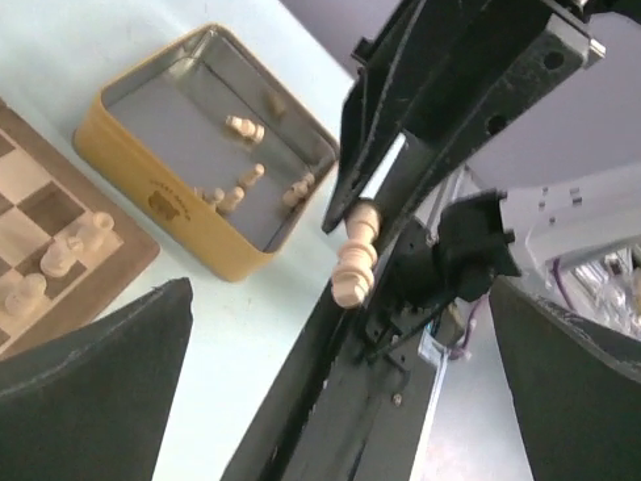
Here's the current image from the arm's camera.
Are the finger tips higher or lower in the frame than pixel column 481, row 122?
The finger tips are lower in the frame.
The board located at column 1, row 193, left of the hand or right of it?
To bring the tool in line with the board located at column 1, row 193, nudge it left.
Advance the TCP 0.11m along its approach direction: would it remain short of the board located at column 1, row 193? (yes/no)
yes
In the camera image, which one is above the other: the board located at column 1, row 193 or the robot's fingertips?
The board located at column 1, row 193 appears above the robot's fingertips in the camera image.
